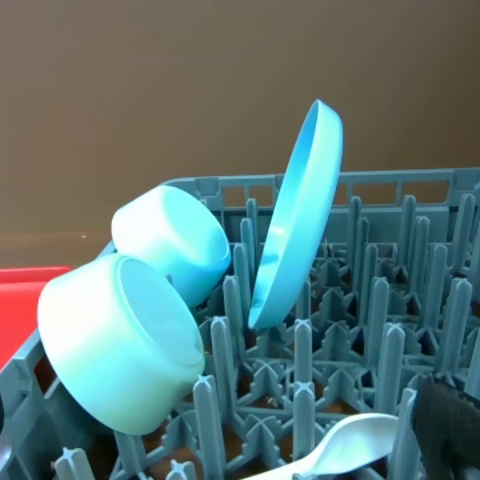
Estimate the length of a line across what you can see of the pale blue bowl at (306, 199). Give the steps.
Physical span ≈ 15.2 cm
Edge pixels: (267, 327), (332, 110)
Apparent span = sqrt((332 - 267)^2 + (327 - 110)^2) = 227 px
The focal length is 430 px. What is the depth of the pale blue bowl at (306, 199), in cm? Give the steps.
Distance = focal length * physical span / apparent span = 430 * 15.2 / 227 = 28.8 cm
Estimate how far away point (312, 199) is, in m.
0.268
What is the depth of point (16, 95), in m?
0.590
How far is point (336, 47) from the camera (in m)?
0.520
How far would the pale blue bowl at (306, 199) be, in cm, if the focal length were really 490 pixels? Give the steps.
Distance = focal length * physical span / apparent span = 490 * 15.2 / 227 = 32.8 cm
